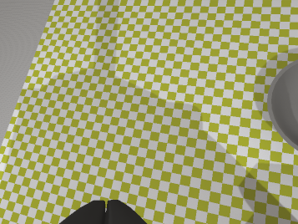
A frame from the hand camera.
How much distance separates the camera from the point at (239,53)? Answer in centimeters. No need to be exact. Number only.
24

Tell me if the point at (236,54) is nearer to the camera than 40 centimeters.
Yes.

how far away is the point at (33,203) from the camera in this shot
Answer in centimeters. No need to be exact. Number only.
22

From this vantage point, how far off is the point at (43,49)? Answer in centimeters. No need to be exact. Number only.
28

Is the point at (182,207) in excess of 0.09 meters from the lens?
Yes.

